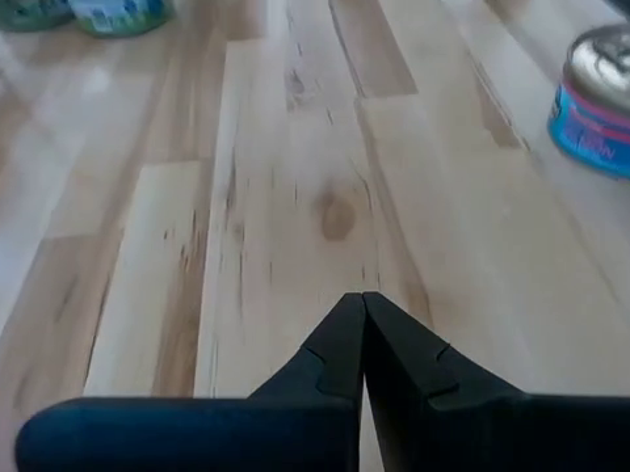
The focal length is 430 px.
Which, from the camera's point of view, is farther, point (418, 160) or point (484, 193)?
point (418, 160)

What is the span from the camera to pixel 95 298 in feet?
0.642

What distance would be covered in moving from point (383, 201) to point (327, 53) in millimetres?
160

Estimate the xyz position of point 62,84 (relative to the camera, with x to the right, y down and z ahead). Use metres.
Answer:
(-0.189, -0.114, 0.322)

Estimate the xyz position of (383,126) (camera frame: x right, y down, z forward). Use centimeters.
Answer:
(4.2, -6.7, 26.0)

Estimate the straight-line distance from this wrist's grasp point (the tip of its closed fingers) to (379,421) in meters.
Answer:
0.030

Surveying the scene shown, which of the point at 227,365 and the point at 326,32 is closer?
the point at 227,365

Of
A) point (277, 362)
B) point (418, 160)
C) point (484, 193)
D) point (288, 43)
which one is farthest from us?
point (288, 43)

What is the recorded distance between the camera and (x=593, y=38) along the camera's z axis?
0.736ft

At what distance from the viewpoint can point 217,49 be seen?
1.108 ft

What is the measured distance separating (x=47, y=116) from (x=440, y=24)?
0.985 feet

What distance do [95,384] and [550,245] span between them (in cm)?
20.6

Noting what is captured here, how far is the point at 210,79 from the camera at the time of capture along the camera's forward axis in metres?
0.310

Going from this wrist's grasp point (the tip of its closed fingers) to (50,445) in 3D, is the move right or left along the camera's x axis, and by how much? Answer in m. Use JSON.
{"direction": "left", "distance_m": 0.035}

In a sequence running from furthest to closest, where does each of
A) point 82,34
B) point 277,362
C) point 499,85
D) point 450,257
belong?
point 82,34
point 499,85
point 450,257
point 277,362

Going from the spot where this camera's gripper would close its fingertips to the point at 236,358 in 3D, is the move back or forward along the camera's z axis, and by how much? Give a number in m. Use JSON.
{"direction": "forward", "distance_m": 0.063}

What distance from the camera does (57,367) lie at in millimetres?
175

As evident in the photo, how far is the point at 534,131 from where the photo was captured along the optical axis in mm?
246

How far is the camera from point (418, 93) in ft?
0.916

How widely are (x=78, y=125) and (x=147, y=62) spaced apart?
0.269 ft

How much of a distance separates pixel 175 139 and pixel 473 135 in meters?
0.181

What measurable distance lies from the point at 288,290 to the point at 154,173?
116mm

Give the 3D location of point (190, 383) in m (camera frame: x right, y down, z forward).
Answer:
(-0.048, 0.058, 0.166)

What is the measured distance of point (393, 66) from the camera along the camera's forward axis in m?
0.303

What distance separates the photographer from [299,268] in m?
0.197

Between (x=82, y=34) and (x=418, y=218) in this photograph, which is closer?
(x=418, y=218)

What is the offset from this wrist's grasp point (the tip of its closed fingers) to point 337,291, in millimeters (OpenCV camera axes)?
(-3, 5, 79)
